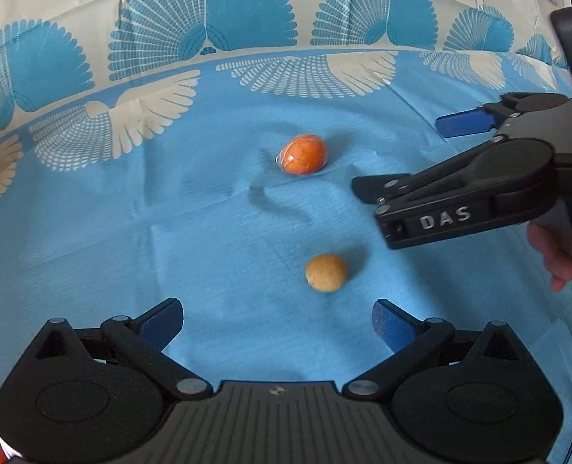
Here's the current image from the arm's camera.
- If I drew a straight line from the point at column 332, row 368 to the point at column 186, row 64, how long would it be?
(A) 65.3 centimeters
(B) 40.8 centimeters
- B
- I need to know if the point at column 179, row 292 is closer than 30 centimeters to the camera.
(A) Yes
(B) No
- A
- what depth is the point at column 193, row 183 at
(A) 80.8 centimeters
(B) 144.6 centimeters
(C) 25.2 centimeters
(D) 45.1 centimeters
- C
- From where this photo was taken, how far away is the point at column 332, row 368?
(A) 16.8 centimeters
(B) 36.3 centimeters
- A
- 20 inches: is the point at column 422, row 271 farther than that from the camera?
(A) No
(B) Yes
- A
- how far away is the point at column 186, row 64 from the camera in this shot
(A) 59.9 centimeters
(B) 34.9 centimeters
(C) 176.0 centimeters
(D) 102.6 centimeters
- B
